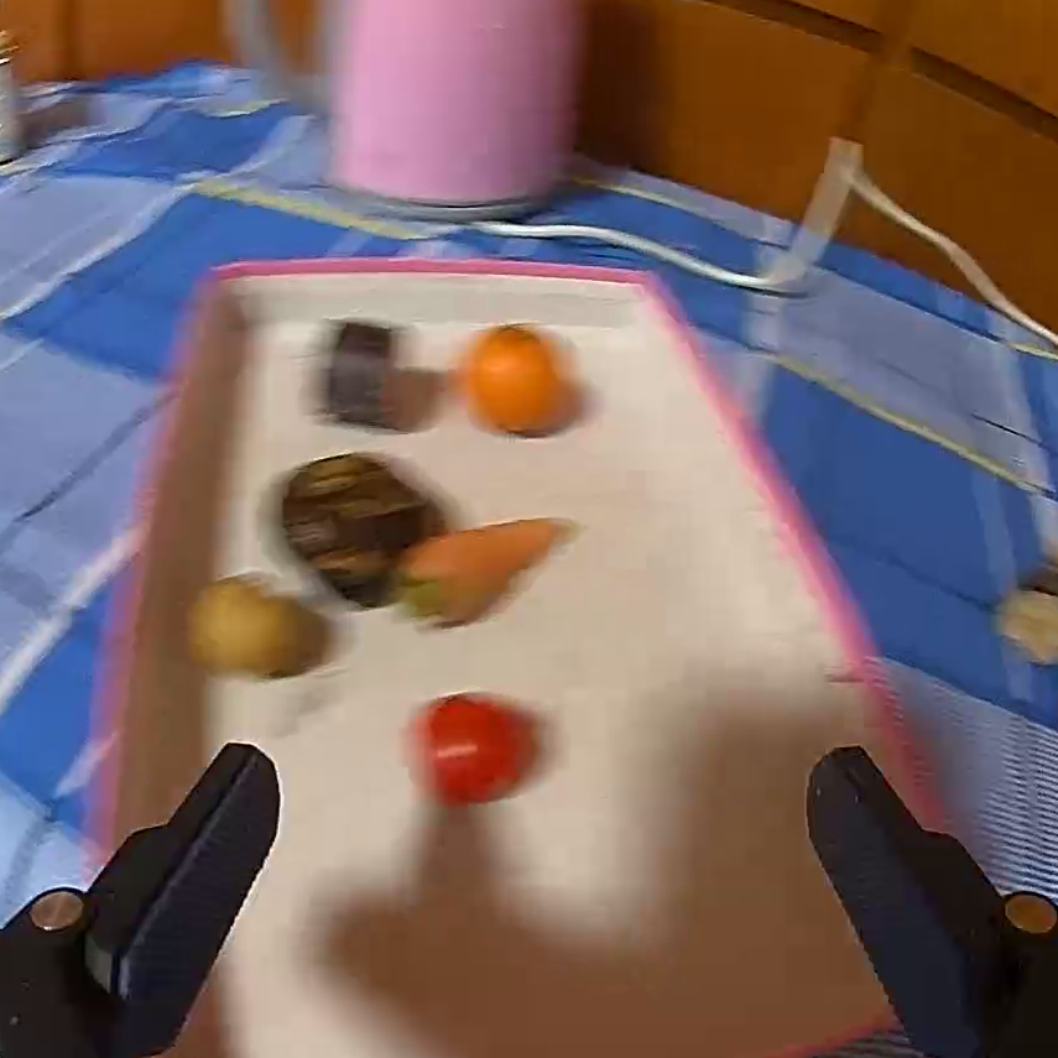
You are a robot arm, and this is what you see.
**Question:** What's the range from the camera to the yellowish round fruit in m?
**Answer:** 0.177

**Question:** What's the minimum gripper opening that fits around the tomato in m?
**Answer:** 0.028

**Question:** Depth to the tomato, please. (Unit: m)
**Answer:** 0.165

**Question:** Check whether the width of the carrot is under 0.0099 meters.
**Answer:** No

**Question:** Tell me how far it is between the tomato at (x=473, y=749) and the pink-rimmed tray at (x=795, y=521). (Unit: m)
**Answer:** 0.124

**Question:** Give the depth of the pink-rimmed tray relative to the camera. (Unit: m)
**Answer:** 0.227

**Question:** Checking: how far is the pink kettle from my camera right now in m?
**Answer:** 0.308

